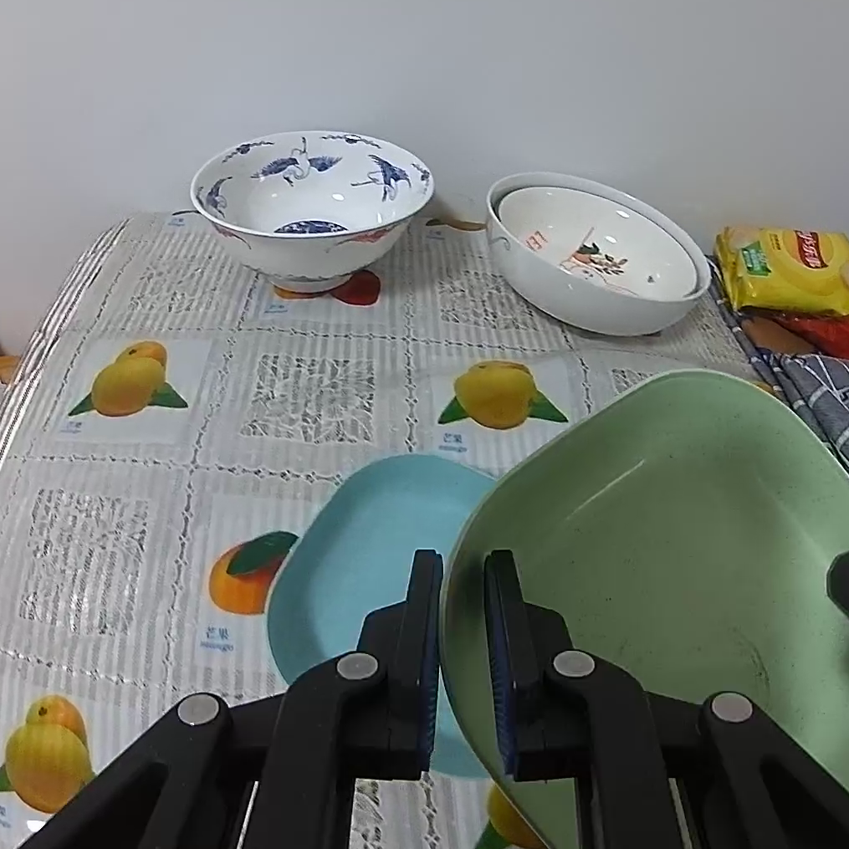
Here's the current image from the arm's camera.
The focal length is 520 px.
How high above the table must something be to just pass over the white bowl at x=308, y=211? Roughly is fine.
0.08 m
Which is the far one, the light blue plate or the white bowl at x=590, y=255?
The white bowl
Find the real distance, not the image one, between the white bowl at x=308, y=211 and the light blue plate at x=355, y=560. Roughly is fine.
0.31 m
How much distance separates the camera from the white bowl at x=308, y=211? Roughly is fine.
0.40 m
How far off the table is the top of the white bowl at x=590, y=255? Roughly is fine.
0.07 m
